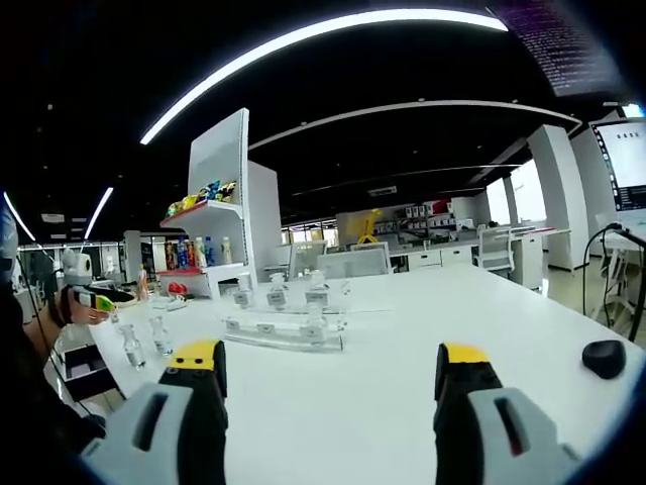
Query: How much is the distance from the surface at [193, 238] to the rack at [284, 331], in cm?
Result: The actual distance between the surface at [193, 238] and the rack at [284, 331] is close to 143.7 cm.
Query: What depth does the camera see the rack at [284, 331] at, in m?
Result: The rack at [284, 331] sits 0.429 m from the camera.
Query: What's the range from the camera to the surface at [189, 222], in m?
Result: From the viewpoint of this photo, the surface at [189, 222] is 1.289 m away.
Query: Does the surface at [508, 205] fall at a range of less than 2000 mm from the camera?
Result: Nope
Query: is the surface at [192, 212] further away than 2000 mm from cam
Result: Nope
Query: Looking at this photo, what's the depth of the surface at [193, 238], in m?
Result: The distance from the camera to the surface at [193, 238] is 1.438 m.
